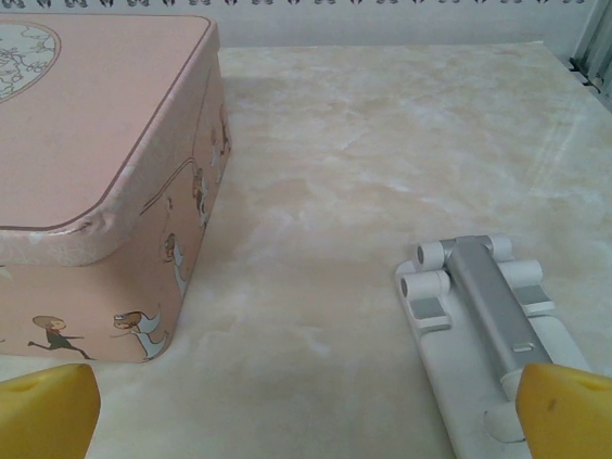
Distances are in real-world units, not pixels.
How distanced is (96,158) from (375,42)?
1.178 feet

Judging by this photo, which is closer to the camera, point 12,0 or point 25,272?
point 25,272

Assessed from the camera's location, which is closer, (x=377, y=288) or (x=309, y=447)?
(x=309, y=447)

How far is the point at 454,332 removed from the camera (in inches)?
7.23

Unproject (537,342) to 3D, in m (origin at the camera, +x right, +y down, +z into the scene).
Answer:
(0.091, 0.044, 0.166)

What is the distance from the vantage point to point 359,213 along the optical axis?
0.833ft

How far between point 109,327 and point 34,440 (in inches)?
3.79

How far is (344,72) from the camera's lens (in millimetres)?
380

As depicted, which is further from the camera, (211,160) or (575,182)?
(575,182)

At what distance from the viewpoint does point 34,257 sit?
134mm

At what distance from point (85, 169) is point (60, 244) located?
3.1 centimetres

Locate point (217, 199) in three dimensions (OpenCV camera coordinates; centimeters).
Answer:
(-5.4, -1.9, 26.3)

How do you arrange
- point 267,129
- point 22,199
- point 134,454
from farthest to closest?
1. point 267,129
2. point 134,454
3. point 22,199

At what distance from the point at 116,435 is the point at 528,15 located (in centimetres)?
48.2

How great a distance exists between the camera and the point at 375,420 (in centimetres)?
17.1

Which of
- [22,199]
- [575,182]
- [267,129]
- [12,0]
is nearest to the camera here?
[22,199]

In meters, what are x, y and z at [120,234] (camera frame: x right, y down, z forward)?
(-0.061, 0.002, 0.140)

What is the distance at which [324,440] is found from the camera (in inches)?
6.53

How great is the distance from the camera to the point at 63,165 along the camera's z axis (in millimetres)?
148

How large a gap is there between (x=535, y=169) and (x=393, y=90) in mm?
133

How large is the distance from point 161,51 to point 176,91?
0.04m

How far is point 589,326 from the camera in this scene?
0.20 m

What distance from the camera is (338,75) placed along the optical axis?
0.38 meters
